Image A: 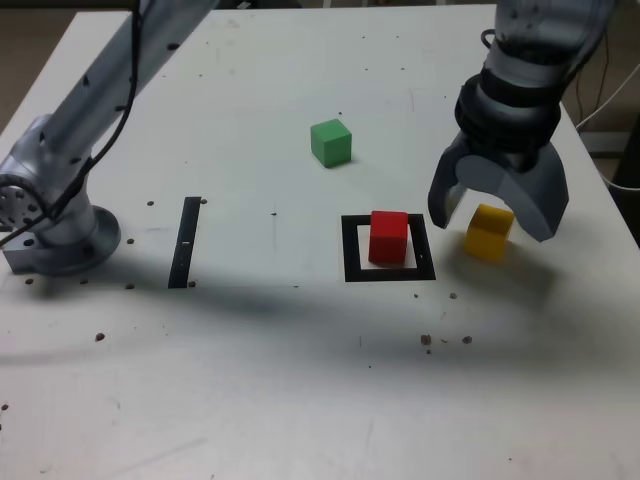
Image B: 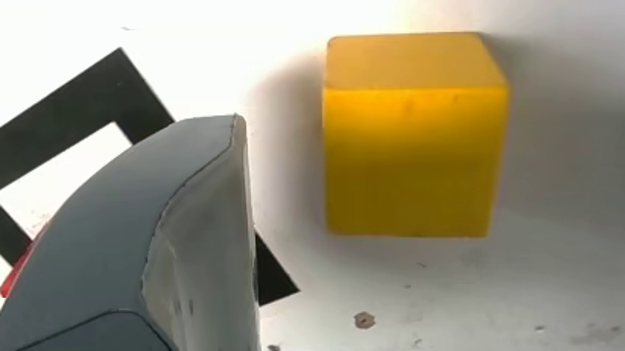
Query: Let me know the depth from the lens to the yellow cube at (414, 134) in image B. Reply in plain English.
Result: Approximately 13.4cm.
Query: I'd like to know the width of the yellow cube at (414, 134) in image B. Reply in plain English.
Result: 4.0cm wide.
